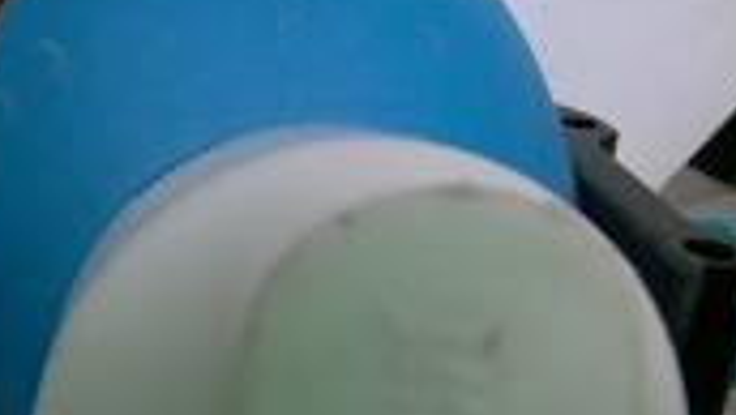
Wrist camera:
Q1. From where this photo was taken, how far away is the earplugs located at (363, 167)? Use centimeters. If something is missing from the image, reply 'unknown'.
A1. unknown

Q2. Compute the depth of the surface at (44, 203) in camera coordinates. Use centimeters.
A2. 7.8 centimeters

